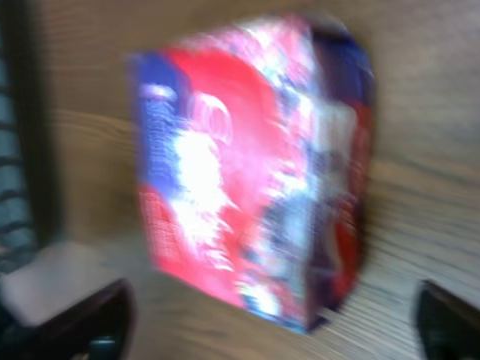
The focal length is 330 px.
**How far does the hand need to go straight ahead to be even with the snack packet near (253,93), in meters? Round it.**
0.06 m ahead.

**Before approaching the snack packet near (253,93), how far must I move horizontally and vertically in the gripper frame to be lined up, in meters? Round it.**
The gripper should go 0.01 m to the left and 0.05 m up.

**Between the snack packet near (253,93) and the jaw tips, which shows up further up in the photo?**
The snack packet near (253,93) is further up in the photo.

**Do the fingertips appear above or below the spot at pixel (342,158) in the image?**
In the image, the fingertips are below the spot at pixel (342,158).

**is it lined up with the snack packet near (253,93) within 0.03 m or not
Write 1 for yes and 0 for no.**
0

